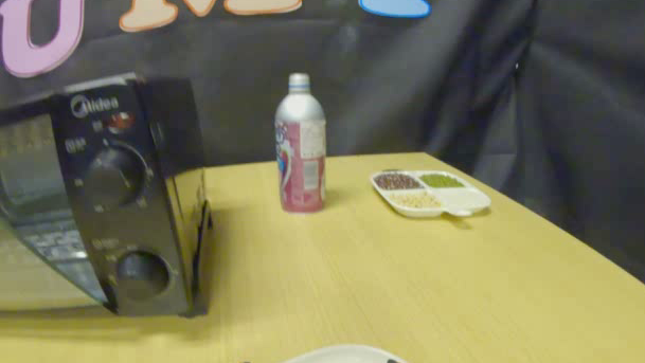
Taking the toaster oven seen at 48,200 as the closer one, how much farther is the spot at 557,187?
Answer: 35 cm
Based on this photo, what's the distance between the spot at 375,114 and the spot at 544,242?
Answer: 48 cm
What distance is the spot at 476,1 from the camera at?
Answer: 64 cm
Please verify whether the lens is less than 20 cm from the spot at 553,252. Write 1 for yes and 0 for no.
Answer: 0
Quick check: how far is the spot at 244,304 from the toaster oven seen at 48,200?
Answer: 33 cm
